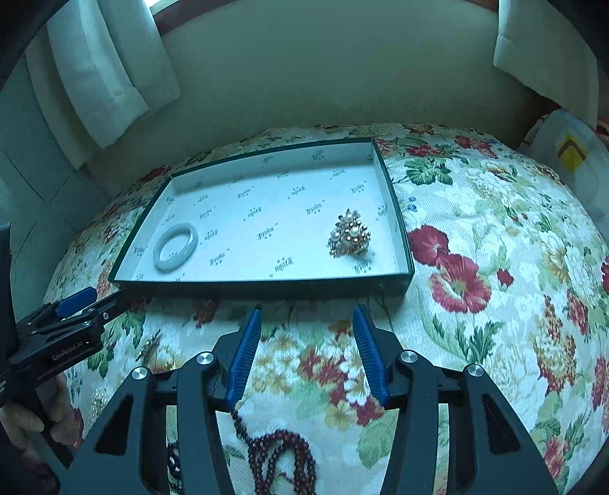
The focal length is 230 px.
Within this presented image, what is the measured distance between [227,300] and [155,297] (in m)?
0.101

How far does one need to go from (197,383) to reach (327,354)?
117mm

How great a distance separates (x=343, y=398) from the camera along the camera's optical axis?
140 millimetres

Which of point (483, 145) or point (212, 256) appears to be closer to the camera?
point (212, 256)

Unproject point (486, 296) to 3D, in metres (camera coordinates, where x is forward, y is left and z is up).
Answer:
(0.158, -0.157, -0.036)

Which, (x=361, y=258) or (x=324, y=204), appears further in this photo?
(x=324, y=204)

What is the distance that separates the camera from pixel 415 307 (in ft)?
0.558

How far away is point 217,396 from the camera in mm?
62

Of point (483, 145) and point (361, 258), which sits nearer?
point (361, 258)

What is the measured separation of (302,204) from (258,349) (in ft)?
0.542

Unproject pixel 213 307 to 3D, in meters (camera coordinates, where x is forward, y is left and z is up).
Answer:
(0.205, 0.089, -0.050)

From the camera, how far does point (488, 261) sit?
0.176 metres

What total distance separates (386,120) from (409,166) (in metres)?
0.277

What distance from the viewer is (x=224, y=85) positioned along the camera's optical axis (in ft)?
1.333

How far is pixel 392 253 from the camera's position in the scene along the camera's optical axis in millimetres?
203

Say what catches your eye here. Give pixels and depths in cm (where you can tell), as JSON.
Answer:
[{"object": "dark red bead necklace", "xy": [274, 453]}, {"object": "pearl-and-gold brooch", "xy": [349, 233], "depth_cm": 20.4}]

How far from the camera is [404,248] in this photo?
173 mm

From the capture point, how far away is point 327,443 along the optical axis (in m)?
0.121
